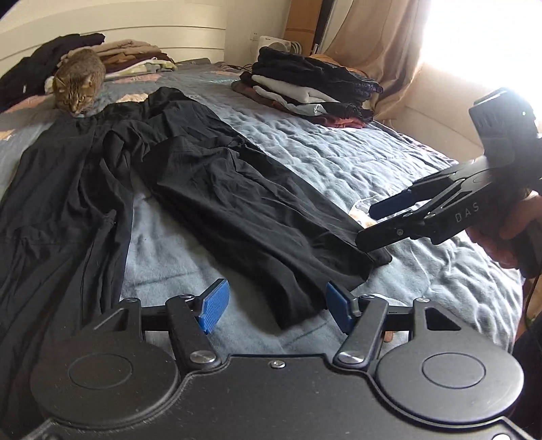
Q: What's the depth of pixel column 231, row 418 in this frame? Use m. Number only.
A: 0.04
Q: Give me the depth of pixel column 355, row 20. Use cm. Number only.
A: 119
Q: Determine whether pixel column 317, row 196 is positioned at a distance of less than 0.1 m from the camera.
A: No
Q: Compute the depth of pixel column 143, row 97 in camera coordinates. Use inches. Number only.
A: 24
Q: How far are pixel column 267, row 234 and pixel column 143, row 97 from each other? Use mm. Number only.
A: 677
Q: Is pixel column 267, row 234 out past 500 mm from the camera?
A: No
